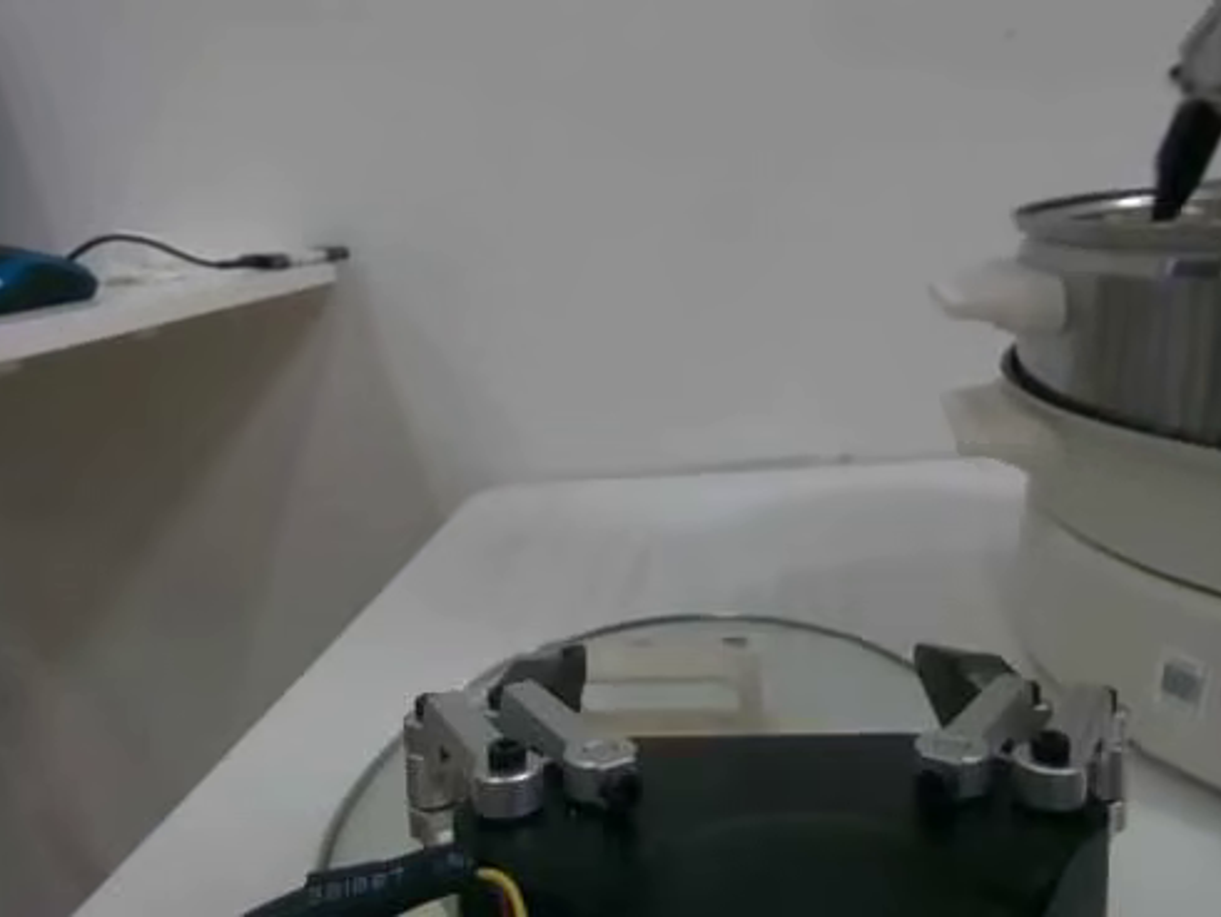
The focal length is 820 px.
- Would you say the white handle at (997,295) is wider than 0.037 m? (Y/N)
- Y
